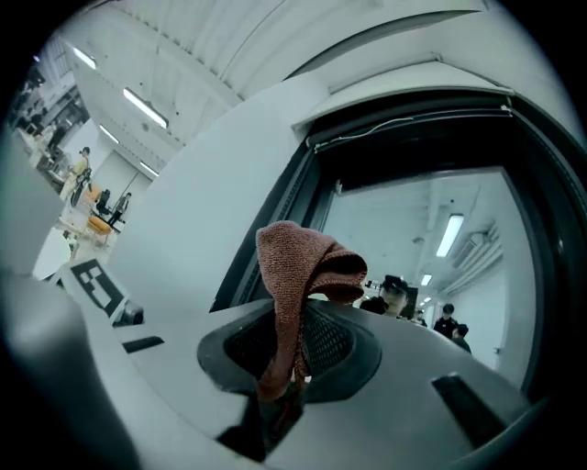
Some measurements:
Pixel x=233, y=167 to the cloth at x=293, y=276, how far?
331 millimeters
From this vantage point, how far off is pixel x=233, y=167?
309 millimeters
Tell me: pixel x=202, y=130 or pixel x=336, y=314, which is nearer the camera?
pixel x=336, y=314
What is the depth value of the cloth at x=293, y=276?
87 millimeters
